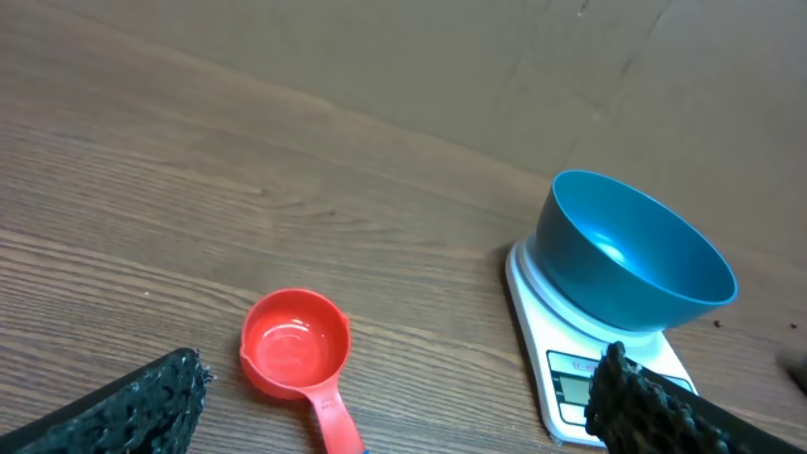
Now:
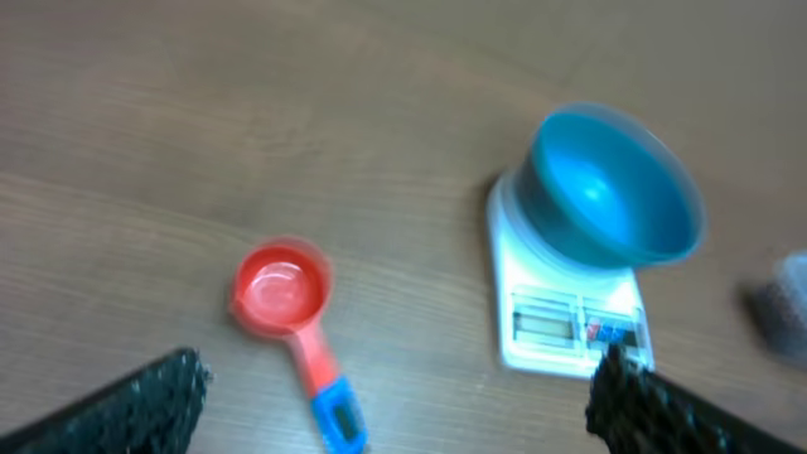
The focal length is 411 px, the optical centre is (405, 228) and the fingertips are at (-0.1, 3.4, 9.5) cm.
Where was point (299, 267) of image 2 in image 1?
[312, 323]
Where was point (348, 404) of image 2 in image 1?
out of view
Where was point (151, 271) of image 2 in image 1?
[143, 330]
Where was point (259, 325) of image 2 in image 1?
[269, 385]
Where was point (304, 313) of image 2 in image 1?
[319, 374]
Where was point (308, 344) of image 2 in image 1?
[325, 409]
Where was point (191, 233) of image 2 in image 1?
[190, 293]
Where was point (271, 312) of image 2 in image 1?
[282, 371]
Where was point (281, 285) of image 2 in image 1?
[293, 342]
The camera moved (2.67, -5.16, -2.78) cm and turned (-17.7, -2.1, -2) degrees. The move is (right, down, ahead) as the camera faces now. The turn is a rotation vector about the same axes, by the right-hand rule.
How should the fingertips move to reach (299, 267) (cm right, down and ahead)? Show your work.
In image 1: (312, 323)
Lens distortion: small
Without the rotation = (312, 323) rotated by (17.7, 2.1, 2) degrees = (329, 191)
Disparity in y = 191 − 267 = -76 px
Pixels from centre = 191 − 228 = -37 px
Depth = (focal length × move down − pixels from centre × move ahead) / disparity = (411 × (-5.16) − (-37) × (-2.78)) / (-76) = (-2120.76 − 102.86) / (-76) = -2223.62 / (-76) = 29.3 cm
Right of the camera = (x − centre x) × depth / focal length = (299 − 405) × 29.3 / 411 = -7.6 cm
Down from the camera = (y − centre y) × depth / focal length = (267 − 228) × 29.3 / 411 = 2.8 cm
Offset = (right, down, depth) − fingertips = (-7.6, 2.8, 29.3) − (-0.1, 3.4, 9.5) = (-7.5, -0.6, 19.8) cm
Is that point where the fingertips would close? no
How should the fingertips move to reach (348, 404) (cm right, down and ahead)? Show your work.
In image 1: out of view, so can't triangulate
Depth ≈ 26.7 cm
Right of the camera = (x − centre x) × depth / focal length = (348 − 405) × 26.7 / 411 = -3.7 cm
Down from the camera = (y − centre y) × depth / focal length = (404 − 228) × 26.7 / 411 = 11.4 cm
Offset = (right, down, depth) − fingertips = (-3.7, 11.4, 26.7) − (-0.1, 3.4, 9.5) = (-3.6, 8.0, 17.2) cm
Is that point where the fingertips would close? no
